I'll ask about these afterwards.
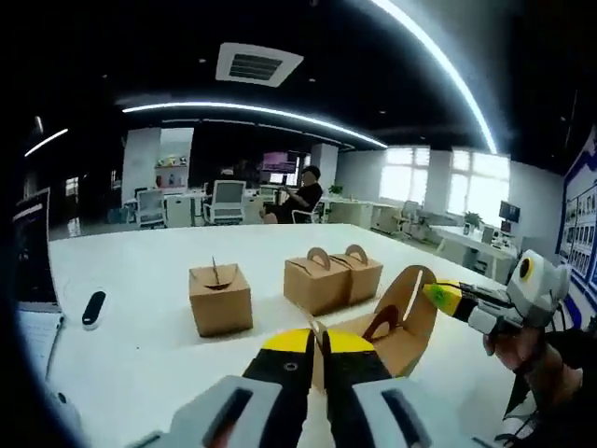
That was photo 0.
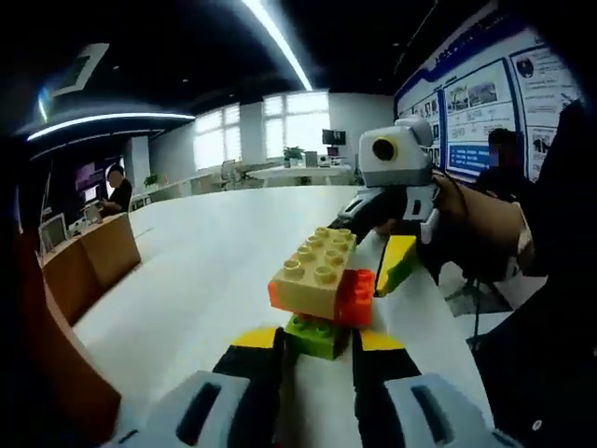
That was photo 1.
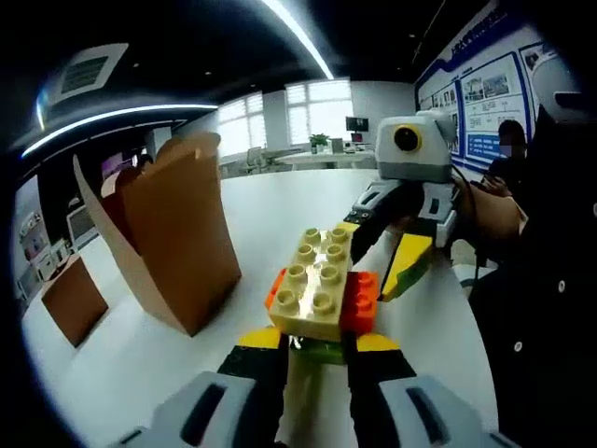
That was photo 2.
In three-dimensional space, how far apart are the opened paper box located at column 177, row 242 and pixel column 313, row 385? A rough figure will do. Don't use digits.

thirteen centimetres

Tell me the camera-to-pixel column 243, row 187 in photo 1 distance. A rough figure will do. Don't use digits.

four hundred twenty-eight centimetres

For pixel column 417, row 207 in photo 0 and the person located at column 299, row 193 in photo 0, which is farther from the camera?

pixel column 417, row 207 in photo 0

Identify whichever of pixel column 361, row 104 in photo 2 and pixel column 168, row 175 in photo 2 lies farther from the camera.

pixel column 361, row 104 in photo 2

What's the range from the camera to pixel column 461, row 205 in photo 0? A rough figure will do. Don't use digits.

three hundred fifty-one centimetres

